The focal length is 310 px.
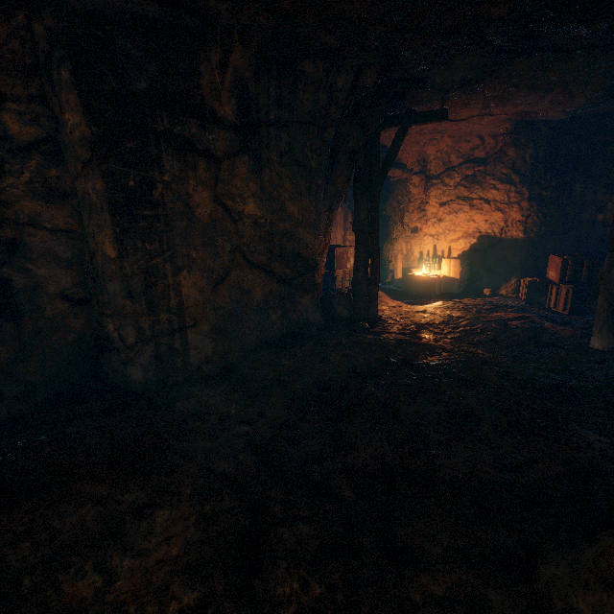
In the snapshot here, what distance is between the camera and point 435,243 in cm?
1067

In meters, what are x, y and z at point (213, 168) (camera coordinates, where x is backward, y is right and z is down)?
(-4.41, -1.34, -1.99)

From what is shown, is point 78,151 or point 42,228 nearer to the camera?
point 78,151

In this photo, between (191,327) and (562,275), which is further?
(562,275)

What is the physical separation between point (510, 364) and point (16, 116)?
7603 mm

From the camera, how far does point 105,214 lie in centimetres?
380

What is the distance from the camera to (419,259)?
11.2 metres

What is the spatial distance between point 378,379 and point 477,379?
4.24 ft

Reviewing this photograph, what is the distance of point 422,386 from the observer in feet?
13.4

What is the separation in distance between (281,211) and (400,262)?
679 centimetres

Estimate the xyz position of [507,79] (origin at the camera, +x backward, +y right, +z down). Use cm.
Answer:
(-518, 339, -384)

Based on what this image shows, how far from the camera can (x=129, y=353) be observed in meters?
4.29

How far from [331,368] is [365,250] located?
2.96 meters

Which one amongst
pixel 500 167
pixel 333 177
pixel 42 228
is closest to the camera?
pixel 42 228

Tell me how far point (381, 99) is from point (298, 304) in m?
4.12

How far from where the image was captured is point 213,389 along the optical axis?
4.11 meters

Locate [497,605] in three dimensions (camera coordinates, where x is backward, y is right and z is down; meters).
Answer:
(-1.73, 1.07, 1.69)

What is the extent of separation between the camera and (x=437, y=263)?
1014cm

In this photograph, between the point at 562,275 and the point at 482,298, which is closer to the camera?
the point at 562,275

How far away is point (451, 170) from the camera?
947cm

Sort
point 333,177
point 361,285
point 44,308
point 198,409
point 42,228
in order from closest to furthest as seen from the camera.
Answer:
point 198,409
point 42,228
point 44,308
point 333,177
point 361,285

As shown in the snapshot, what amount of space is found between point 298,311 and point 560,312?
20.1ft

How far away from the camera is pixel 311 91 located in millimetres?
4855
